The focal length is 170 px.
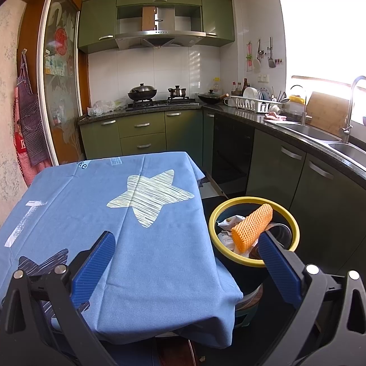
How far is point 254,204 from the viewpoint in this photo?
47.0 centimetres

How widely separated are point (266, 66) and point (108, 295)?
1870 mm

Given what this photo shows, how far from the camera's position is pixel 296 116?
1023 mm

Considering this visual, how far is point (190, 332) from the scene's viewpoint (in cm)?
19.2

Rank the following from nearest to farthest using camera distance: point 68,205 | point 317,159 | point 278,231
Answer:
point 278,231
point 68,205
point 317,159

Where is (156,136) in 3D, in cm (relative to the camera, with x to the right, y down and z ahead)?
(-26.2, -46.0, 167.4)

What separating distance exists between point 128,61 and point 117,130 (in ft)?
3.095

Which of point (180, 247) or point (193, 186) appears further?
point (193, 186)

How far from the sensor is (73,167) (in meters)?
0.563

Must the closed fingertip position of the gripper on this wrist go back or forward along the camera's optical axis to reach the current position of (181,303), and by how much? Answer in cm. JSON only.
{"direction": "forward", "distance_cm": 6.9}

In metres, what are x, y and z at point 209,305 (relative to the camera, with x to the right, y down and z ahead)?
(0.035, 0.168, 0.192)

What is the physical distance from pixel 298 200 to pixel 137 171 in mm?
689

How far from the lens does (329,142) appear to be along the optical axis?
0.599 metres

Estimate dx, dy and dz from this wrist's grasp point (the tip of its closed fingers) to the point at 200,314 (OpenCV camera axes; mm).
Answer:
(20, 137, 52)

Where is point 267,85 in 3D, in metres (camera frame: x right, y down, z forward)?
(0.791, -0.926, 1.305)

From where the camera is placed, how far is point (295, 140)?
62.5 cm

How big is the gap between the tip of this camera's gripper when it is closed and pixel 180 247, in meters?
0.175

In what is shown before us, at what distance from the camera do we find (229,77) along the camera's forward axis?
1754 millimetres

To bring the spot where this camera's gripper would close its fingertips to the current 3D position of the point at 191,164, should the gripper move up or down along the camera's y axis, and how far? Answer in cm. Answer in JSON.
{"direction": "up", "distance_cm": 9.8}

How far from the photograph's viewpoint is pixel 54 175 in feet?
1.753

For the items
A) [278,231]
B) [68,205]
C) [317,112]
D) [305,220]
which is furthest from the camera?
[317,112]

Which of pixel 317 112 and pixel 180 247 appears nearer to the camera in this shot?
pixel 180 247

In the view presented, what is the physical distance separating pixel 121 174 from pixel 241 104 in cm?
127.4

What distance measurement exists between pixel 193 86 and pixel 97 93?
3.942 feet

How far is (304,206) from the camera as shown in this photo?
24.65 inches

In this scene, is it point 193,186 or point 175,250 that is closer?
point 175,250

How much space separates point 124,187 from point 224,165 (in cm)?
108.2
